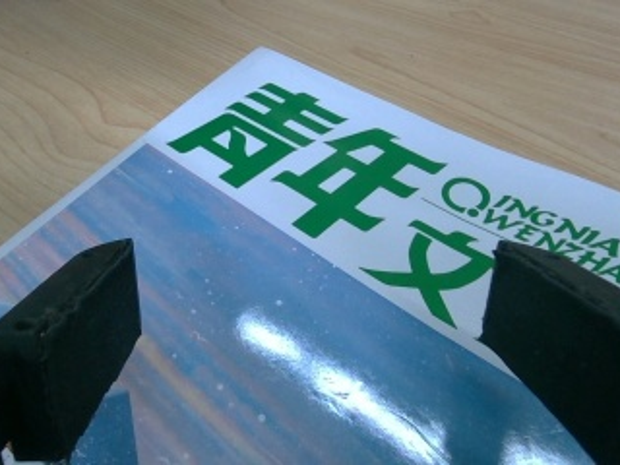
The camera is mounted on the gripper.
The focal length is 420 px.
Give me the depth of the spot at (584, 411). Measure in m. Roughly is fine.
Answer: About 0.07m.
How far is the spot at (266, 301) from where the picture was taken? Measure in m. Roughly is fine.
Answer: About 0.12m.
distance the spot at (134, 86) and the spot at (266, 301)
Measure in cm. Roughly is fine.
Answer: About 14cm.
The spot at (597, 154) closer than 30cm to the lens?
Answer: Yep.
